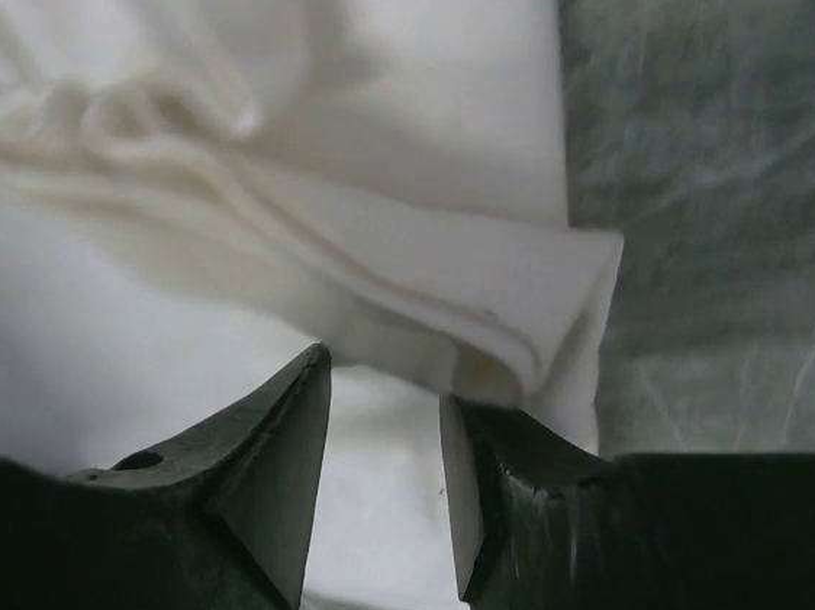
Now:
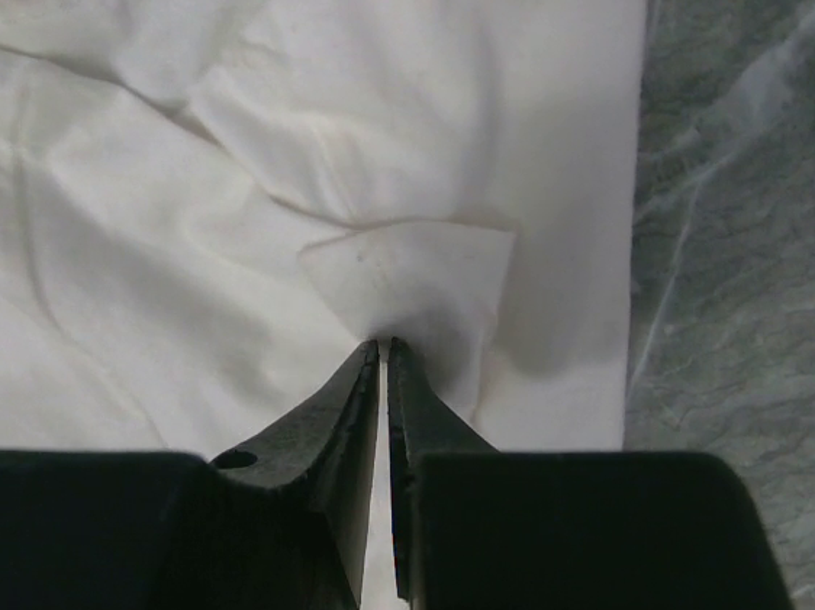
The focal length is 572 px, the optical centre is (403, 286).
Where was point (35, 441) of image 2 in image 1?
out of view
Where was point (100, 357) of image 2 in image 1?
out of view
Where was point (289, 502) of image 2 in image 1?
on the gripper
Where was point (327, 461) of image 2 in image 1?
on the gripper
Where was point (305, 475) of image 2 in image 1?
on the gripper
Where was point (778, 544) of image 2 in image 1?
on the gripper
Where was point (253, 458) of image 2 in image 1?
on the gripper
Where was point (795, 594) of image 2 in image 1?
on the gripper
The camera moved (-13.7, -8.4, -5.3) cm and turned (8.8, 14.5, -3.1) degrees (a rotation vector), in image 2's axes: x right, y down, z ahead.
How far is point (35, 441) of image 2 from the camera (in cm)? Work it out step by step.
Same point in image 1: out of view, so can't triangulate
Depth ~ 20.3 cm
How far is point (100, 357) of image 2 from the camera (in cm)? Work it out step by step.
Same point in image 1: out of view, so can't triangulate
Depth ~ 17.6 cm
